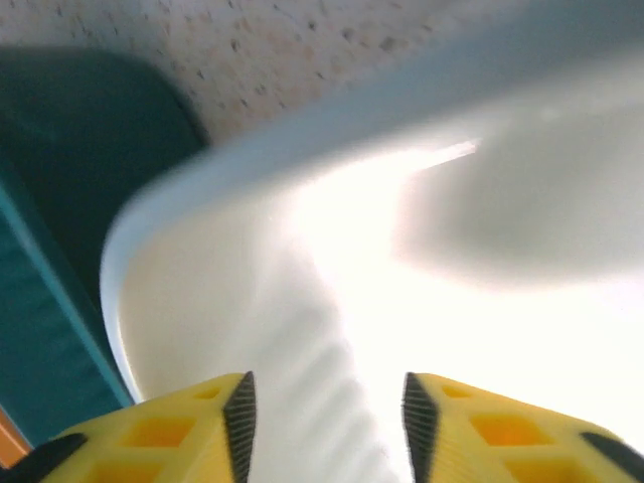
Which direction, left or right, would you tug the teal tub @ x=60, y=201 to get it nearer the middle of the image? Right.
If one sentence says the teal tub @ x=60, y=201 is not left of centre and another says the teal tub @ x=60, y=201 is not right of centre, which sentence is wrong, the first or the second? The first.
